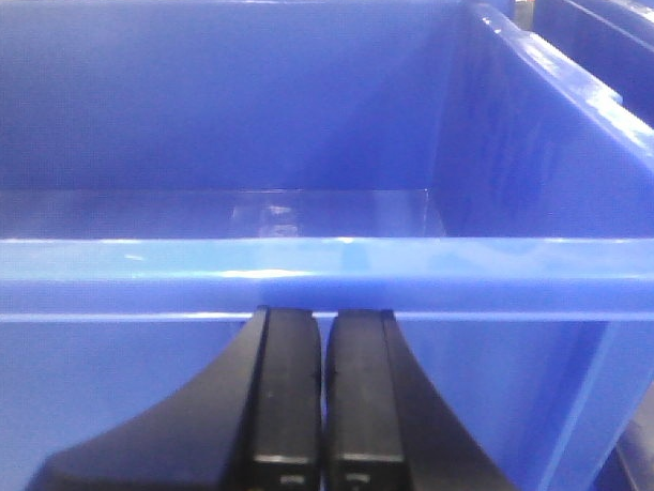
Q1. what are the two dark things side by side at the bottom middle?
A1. the gripper's fingers

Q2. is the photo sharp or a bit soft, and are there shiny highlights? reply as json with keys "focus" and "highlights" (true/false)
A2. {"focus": "a bit soft", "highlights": true}

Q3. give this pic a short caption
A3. gripper at the edge of an empty blue bin

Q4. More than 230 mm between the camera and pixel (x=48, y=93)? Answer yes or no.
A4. yes

